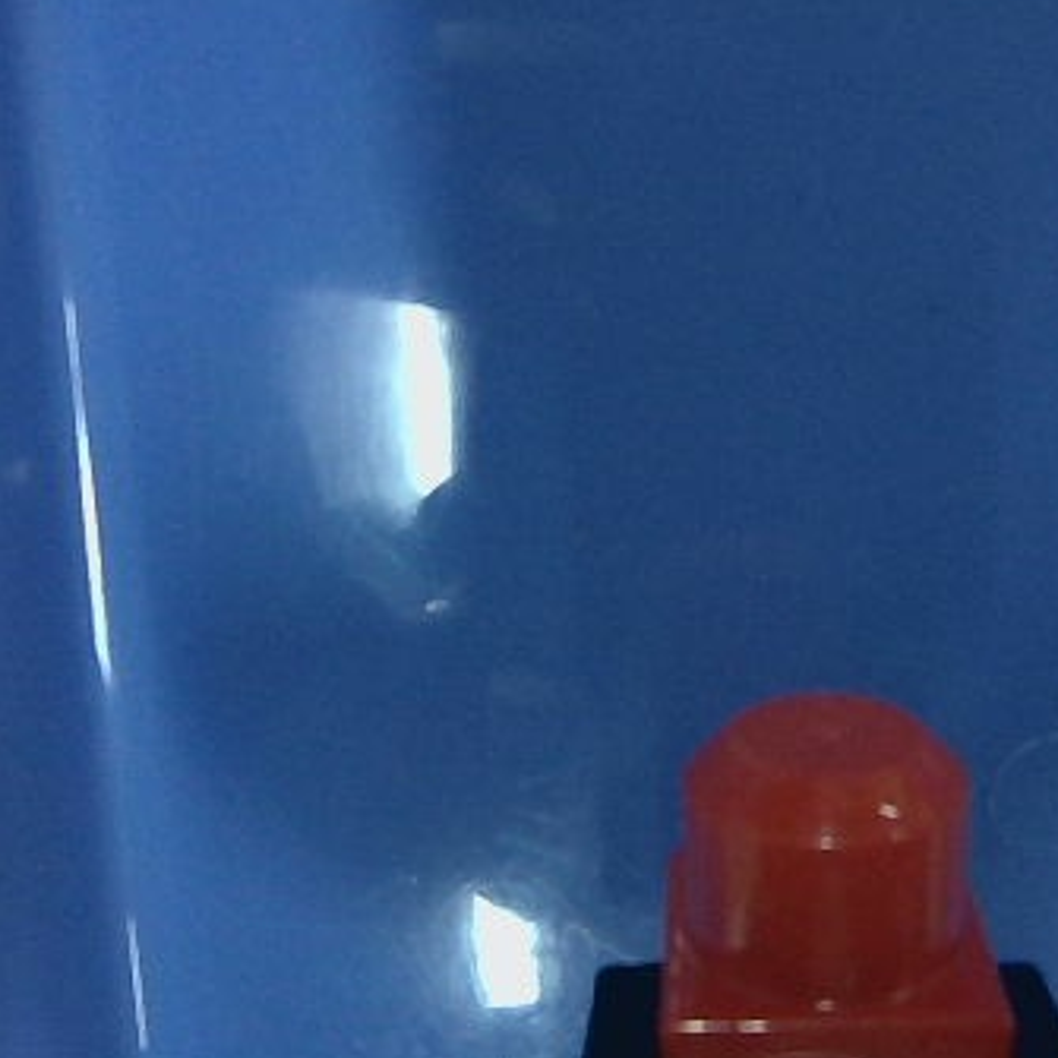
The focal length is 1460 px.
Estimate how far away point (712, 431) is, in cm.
15.8
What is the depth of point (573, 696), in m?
0.17
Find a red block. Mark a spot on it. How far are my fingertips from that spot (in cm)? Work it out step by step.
Where the fingertips would meet: at (816, 1055), depth: about 16.0 cm
Red block: at (832, 1015), depth: about 12.8 cm
Forward = object depth - fingertip depth = 12.8 - 16.0 = -3.2 cm
Right of the fingertips: about -0.1 cm
Down from the fingertips: about -1.5 cm
Straight-line distance = sqrt(forward^2 + right^2 + down^2) = sqrt((-3.2)^2 + (-0.1)^2 + (-1.5)^2) = 3.5 cm
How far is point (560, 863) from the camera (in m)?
0.17
